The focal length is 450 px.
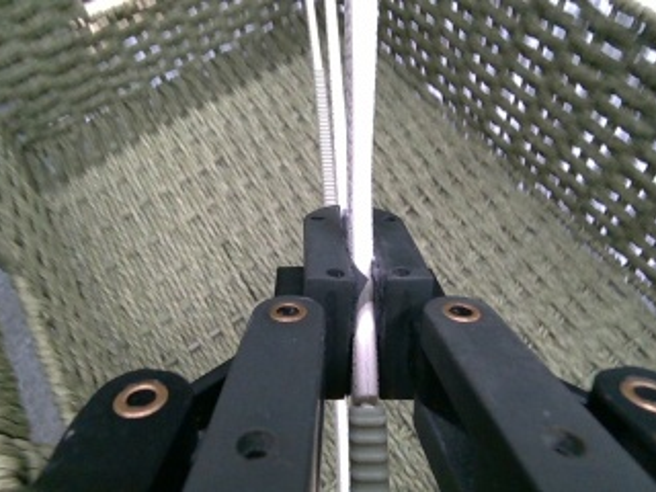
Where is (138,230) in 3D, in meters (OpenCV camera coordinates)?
(-0.115, -0.009, 0.268)

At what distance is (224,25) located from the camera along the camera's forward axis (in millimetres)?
316

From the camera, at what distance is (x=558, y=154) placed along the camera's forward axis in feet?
0.778

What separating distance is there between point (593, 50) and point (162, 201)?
24.0 centimetres

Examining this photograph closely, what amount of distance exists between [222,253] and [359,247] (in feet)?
0.590

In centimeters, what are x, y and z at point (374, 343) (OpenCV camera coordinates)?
(0.9, 1.9, 8.8)

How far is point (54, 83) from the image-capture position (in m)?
0.276

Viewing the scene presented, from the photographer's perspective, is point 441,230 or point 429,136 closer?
point 441,230

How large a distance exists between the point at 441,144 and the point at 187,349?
7.69 inches

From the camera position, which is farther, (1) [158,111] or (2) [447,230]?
(1) [158,111]

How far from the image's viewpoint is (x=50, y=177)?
289 millimetres

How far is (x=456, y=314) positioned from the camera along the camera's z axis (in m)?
0.079

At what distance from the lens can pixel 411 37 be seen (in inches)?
11.42

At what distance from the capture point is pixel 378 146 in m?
0.286

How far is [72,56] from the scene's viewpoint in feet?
0.888

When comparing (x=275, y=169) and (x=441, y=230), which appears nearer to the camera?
(x=441, y=230)

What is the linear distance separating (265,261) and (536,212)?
15.9 centimetres

